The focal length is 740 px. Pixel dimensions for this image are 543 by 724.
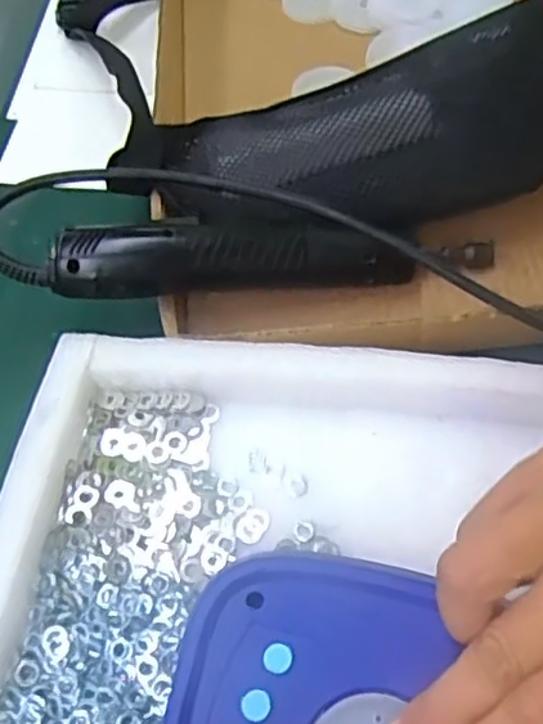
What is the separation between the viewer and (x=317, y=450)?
0.375 m

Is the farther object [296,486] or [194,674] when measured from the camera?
[296,486]

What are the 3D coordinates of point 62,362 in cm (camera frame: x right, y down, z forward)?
(-10.6, 0.0, 38.5)

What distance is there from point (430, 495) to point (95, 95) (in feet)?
1.259

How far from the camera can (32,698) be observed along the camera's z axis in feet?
1.033

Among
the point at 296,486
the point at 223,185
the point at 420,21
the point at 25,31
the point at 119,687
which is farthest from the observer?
the point at 25,31

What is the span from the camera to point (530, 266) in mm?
446

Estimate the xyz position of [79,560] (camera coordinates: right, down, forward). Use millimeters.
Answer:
(-88, 92, 347)

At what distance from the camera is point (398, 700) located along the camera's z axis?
27.9 centimetres

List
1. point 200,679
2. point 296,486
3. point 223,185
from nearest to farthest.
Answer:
point 200,679
point 296,486
point 223,185

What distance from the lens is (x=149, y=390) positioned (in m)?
0.393

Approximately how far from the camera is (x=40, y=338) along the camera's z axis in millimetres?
449

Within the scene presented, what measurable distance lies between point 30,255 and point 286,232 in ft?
0.582

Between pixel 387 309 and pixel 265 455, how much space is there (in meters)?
0.127

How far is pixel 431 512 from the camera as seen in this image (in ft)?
1.160

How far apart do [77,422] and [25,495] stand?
0.148 feet

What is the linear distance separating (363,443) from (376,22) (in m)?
0.353

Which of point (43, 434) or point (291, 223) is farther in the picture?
point (291, 223)

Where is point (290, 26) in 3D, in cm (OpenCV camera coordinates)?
(1.5, -26.3, 58.3)

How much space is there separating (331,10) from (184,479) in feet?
1.318

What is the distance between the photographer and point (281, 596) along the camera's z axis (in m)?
0.302

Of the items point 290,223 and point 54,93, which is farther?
point 54,93

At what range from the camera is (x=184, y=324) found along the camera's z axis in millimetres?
443
